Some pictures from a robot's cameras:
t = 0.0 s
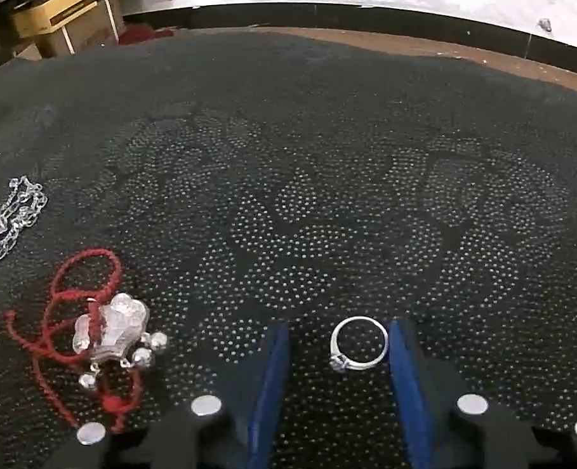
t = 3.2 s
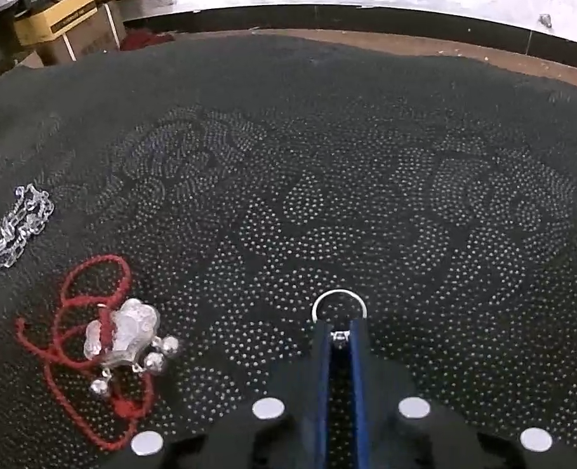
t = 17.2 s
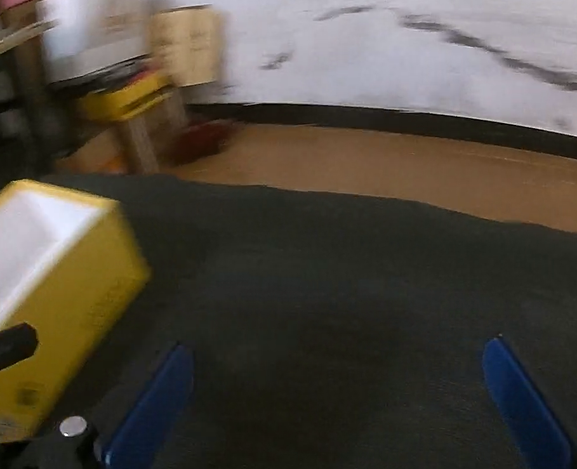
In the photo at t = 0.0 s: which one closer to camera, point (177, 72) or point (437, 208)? Point (437, 208) is nearer the lens.
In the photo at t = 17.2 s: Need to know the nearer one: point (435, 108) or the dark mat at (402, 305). The dark mat at (402, 305) is closer.
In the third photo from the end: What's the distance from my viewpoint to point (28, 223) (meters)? 0.180 m or so.
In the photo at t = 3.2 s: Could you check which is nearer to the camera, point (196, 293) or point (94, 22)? Pretty sure it's point (196, 293).
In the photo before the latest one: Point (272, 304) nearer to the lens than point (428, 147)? yes
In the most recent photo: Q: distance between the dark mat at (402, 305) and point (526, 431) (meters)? Somewhere around 0.293 m.
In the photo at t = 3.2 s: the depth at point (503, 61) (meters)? About 1.078 m from the camera.
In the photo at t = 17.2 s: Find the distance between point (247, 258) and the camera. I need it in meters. Approximately 0.439 m.
